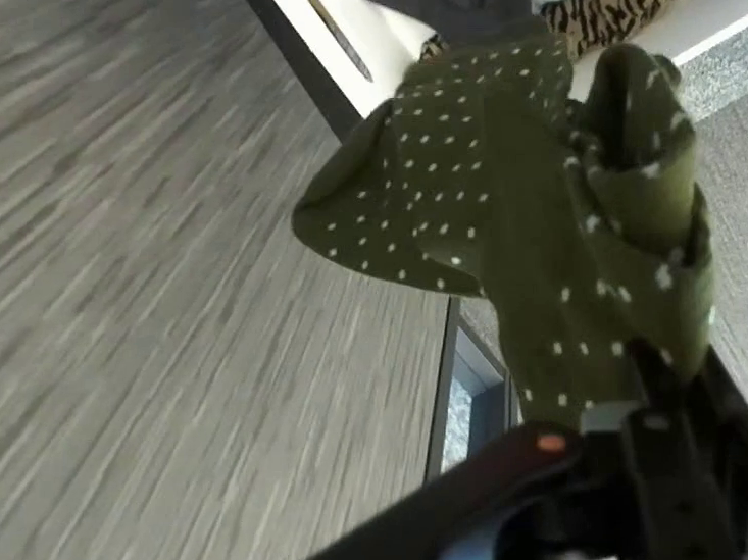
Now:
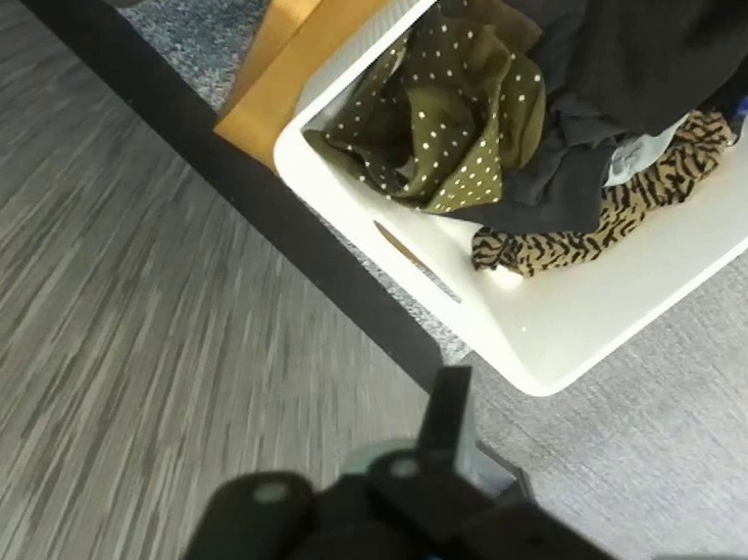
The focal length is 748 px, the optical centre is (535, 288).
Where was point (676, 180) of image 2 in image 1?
[617, 14]
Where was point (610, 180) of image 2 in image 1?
out of view
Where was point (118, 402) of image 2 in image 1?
[52, 107]
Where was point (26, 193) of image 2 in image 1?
out of view
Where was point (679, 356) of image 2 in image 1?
hidden
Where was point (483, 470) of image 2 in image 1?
[471, 362]
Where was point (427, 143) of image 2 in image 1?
out of view
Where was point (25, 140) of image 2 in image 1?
out of view
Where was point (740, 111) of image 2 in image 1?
out of view
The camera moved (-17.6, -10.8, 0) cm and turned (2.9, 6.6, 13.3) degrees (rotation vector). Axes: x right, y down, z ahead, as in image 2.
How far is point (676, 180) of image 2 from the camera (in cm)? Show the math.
Match in image 1: (617, 14)
Lens distortion: small
With the camera's turn undone = (617, 14) rotated by (-2.9, -6.6, -13.3) degrees = (471, 55)
Parallax in x = 471 - 676 = -205 px
Pixels from centre = 471 - 535 = -64 px
Depth = (focal length × move right - pixels from centre × move ahead) / parallax = (748 × (-17.6) - (-64) × 0) / (-205) = (-13164.8 - 0) / (-205) = -13164.8 / (-205) = 64.2 cm
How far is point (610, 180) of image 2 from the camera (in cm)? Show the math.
Match in image 1: out of view, so can't triangulate
Estimated depth ≈ 59.9 cm
